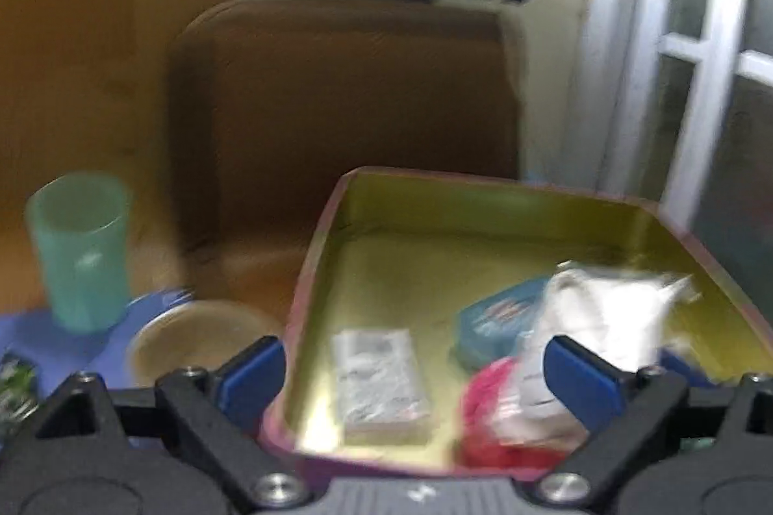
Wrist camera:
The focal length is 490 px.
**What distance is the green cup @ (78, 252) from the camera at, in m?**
0.263 m.

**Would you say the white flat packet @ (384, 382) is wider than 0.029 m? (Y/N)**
Y.

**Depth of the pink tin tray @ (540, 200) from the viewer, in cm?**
45.3 cm.

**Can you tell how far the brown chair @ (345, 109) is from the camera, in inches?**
16.3 in.

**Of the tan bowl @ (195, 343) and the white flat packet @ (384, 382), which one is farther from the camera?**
The white flat packet.

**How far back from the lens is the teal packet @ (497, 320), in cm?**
31.3 cm.

